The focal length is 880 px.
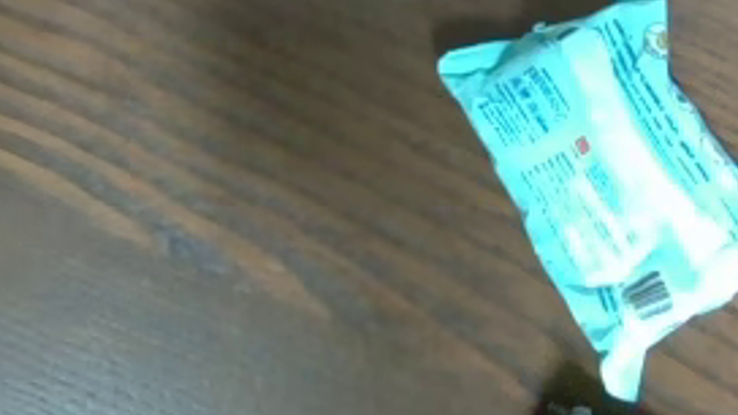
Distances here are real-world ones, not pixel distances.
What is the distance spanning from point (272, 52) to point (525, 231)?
0.107 meters

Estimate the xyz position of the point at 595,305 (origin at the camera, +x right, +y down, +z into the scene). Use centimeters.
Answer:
(7.2, 3.1, 28.9)

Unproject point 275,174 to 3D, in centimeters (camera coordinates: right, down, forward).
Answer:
(-3.2, -1.1, 29.8)

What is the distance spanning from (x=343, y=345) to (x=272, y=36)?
108 millimetres

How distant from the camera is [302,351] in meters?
0.293

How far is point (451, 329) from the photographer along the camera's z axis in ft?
0.990

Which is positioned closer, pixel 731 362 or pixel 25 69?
pixel 25 69

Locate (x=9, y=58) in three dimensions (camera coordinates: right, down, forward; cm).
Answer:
(-12.1, -5.0, 28.7)

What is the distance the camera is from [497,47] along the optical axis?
29.2 cm

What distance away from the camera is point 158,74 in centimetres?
29.5

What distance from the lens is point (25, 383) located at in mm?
277

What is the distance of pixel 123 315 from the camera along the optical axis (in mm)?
285

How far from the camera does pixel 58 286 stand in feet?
0.926

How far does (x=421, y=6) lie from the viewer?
1.024 feet

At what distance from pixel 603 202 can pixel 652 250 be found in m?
0.021

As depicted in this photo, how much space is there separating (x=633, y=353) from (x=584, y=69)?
0.301 feet

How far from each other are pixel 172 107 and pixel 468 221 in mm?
108

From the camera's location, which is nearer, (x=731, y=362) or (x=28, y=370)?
(x=28, y=370)

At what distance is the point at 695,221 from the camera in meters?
0.275

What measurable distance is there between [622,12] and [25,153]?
0.201m

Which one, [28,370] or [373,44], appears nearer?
[28,370]
